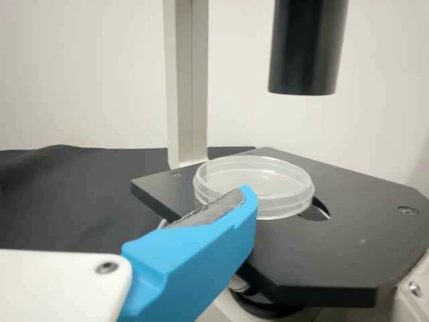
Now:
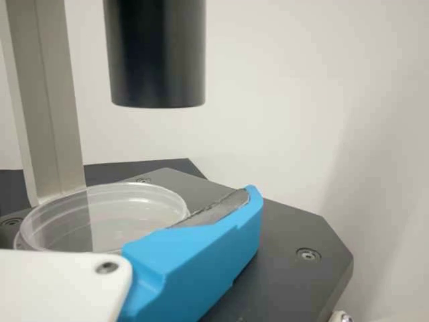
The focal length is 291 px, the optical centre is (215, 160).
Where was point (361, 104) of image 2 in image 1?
out of view
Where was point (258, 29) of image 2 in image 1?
hidden
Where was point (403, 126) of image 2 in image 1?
out of view
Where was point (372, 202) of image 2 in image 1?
out of view
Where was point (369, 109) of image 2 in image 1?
out of view
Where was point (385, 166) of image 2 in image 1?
out of view
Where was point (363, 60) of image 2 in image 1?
out of view
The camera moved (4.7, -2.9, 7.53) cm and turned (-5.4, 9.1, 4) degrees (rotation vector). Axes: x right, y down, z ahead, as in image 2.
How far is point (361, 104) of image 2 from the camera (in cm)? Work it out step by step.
Match in image 1: out of view, so can't triangulate
Depth ≈ 32.8 cm
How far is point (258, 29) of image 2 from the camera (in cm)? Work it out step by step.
Match in image 1: hidden, so can't triangulate
Depth ≈ 46.2 cm
